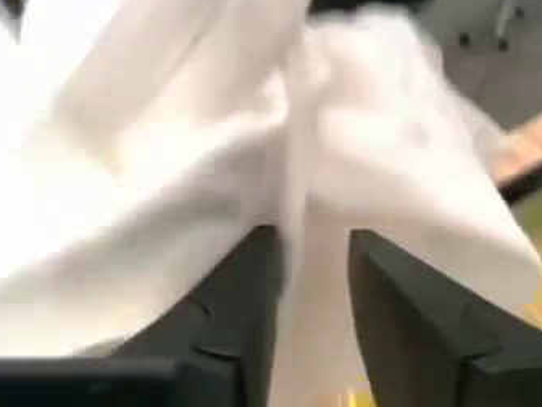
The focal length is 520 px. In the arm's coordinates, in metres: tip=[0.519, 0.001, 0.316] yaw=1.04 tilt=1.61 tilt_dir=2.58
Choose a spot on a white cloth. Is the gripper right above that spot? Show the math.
White cloth: pixel (89, 113)
Going straight down, the gripper lands at: (317, 251)
Error right in the picture ~ -0.025 m
Error up in the picture ~ 0.012 m
Picture right, in the arm's axes = (cos(yaw), sin(yaw)) = (cos(1.04), sin(1.04)) = (0.506, 0.862)
Picture up, in the arm's axes = (-sin(yaw), cos(yaw)) = (-0.862, 0.506)
Move = error right * picture right + error up * picture up = -0.025 * (0.506, 0.862) + 0.012 * (-0.862, 0.506) = (-0.023, -0.015) m
Target = tip + move = (0.519, 0.001) + (-0.023, -0.015) = (0.496, -0.014) m
Distance to move = sqrt((-0.023)**2 + (-0.015)**2) = 0.027 m
Lined up (within 0.02 m)? 0.027 >= 0.02, so no
